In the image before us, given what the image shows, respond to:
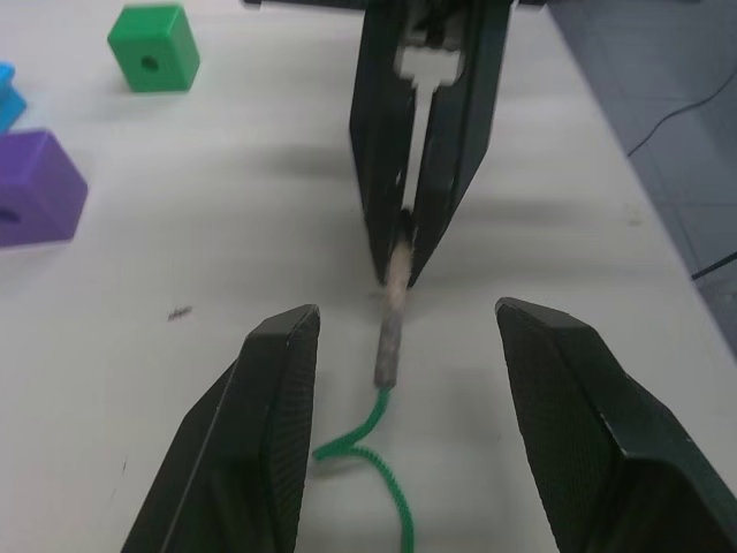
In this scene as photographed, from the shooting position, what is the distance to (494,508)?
102mm

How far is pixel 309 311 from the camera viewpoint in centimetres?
9.1

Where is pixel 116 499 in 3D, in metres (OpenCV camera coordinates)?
(-0.061, 0.055, 0.110)

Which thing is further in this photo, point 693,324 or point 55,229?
point 55,229

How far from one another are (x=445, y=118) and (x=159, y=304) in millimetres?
103

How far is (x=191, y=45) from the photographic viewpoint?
0.729ft

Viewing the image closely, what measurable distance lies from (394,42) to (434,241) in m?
0.05

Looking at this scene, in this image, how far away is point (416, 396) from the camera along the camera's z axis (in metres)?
0.12

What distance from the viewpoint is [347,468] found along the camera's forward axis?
0.11 metres

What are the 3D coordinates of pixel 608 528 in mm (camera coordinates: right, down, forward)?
(33, 34, 61)

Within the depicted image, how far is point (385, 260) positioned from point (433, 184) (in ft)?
0.07

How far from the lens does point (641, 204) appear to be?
165 mm

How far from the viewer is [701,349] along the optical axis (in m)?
0.13

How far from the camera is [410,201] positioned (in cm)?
16.0

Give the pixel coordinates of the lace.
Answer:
[387, 474]

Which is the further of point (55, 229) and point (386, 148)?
point (55, 229)

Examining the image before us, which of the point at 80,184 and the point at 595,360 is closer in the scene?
the point at 595,360

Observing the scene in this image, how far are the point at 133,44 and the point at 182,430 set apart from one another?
0.20 metres
